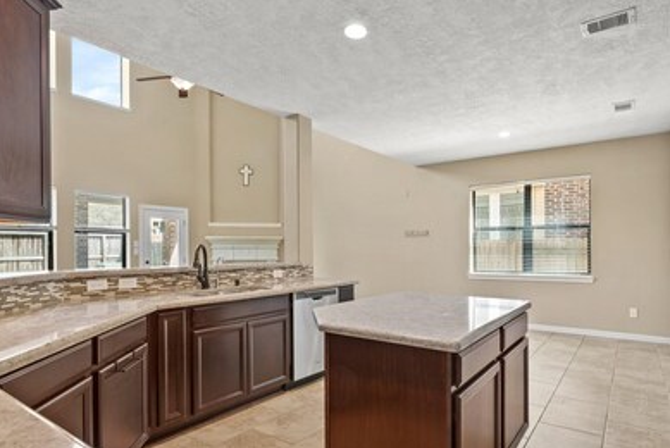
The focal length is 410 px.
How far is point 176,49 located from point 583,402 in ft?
12.7

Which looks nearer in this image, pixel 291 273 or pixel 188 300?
pixel 188 300

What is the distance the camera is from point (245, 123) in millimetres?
7984

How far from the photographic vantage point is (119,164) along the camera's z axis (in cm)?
717

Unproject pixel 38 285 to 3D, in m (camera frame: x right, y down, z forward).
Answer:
(-1.66, 0.36, 2.49)

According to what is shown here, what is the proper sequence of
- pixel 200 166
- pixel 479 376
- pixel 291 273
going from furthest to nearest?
pixel 200 166 > pixel 291 273 > pixel 479 376

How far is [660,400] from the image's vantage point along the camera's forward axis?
2.86m

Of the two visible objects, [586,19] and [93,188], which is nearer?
[586,19]

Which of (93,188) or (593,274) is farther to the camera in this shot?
(93,188)

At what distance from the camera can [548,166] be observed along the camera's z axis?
5311 mm

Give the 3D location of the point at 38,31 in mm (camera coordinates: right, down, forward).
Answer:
(-1383, -901, 2145)

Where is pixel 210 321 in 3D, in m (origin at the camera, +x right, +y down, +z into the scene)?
(-0.81, 0.66, 2.82)

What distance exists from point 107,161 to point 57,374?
6131mm

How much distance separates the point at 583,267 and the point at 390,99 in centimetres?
345

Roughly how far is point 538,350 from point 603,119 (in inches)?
101

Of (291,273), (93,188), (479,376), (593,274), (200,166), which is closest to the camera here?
(479,376)

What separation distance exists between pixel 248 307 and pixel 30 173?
60.1 inches

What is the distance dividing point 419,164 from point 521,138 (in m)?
1.86

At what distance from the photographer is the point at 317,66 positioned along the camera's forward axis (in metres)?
3.17

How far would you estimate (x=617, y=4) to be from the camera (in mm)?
2234

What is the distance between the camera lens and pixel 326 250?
7690 mm

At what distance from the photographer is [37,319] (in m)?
2.10

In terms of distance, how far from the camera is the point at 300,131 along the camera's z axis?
431cm
